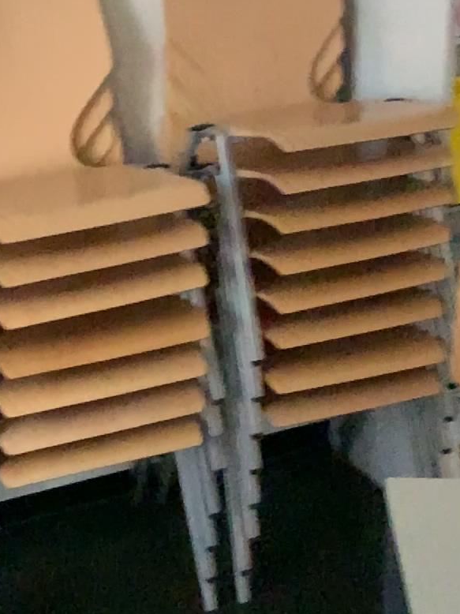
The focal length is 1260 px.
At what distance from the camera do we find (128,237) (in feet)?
7.37

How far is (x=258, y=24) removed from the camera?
272 centimetres

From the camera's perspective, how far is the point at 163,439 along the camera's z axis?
2396 millimetres

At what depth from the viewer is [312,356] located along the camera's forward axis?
255cm

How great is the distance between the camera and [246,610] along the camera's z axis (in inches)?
105

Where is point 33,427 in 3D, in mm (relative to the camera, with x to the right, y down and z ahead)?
(-361, 220, 2324)

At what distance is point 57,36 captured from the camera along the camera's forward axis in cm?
251

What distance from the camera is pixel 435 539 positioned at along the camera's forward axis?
5.26 feet

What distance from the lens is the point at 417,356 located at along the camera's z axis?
8.62 feet

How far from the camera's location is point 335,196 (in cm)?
244
